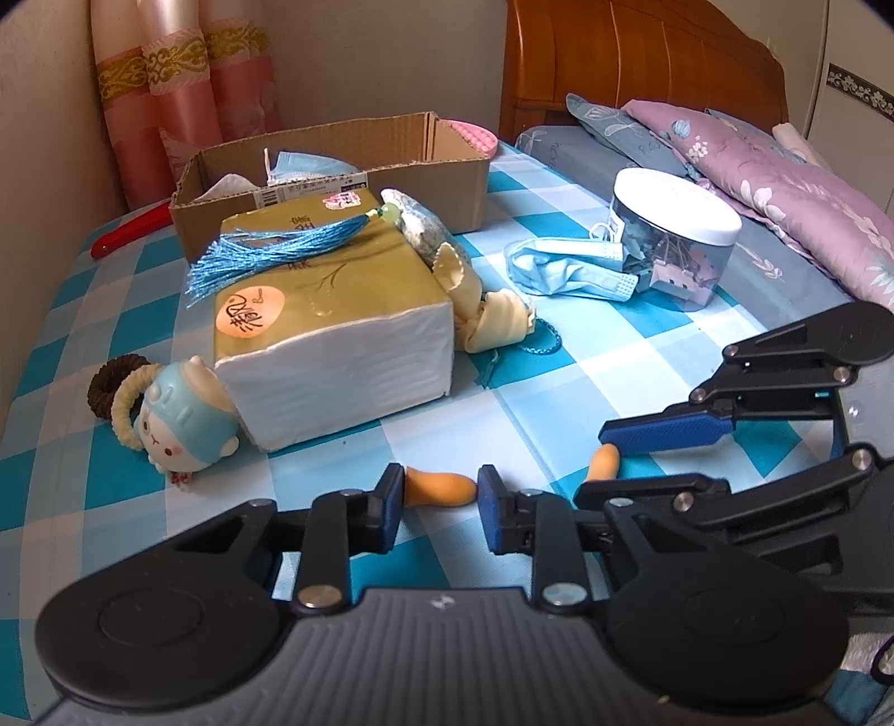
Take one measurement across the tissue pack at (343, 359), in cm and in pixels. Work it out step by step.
True size ≈ 7.7 cm
Edge pixels: (298, 263), (372, 419)
Size in pixels = √((372 − 298)² + (419 − 263)²) = 173 px
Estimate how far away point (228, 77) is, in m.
0.434
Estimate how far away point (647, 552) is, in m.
0.069
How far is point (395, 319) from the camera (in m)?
0.154
